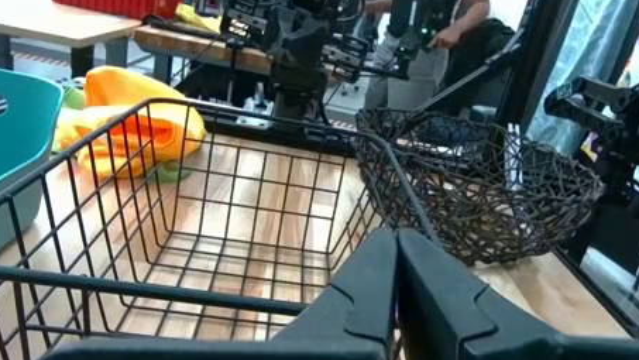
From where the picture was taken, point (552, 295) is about 45.9cm away.
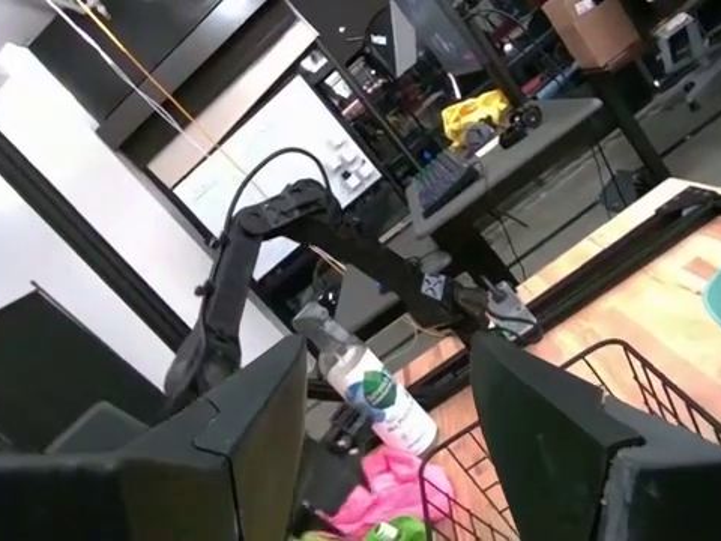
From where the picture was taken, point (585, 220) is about 281.7cm away.
